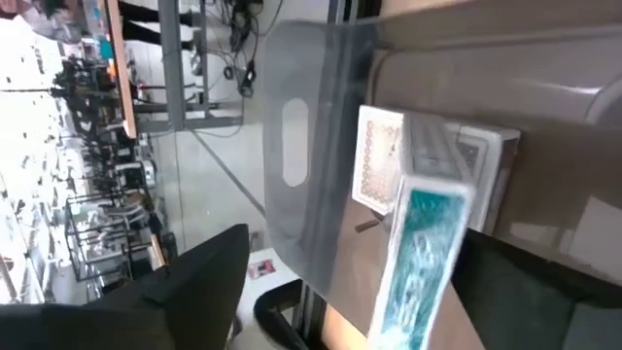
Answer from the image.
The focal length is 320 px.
Measured at the fingertips, my distance to the blurred teal card seen at (419,255) is 34 millimeters.
